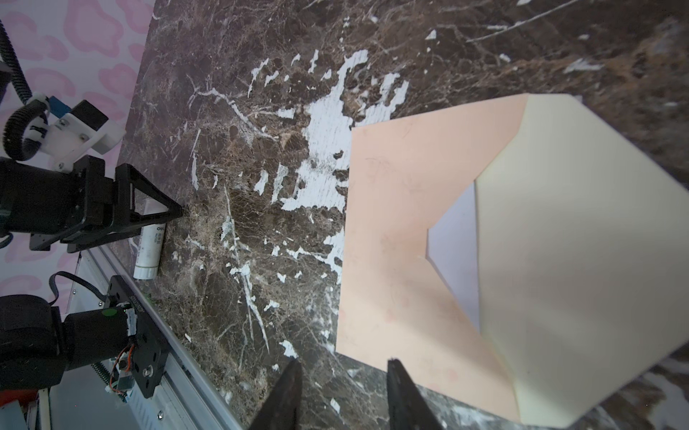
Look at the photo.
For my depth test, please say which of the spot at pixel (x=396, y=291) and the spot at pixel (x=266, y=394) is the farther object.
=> The spot at pixel (x=266, y=394)
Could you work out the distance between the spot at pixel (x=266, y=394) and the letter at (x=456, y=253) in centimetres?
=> About 19.7 centimetres
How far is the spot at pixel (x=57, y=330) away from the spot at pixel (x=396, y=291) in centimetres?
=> About 38.7 centimetres
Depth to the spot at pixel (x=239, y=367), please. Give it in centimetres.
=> About 23.3 centimetres
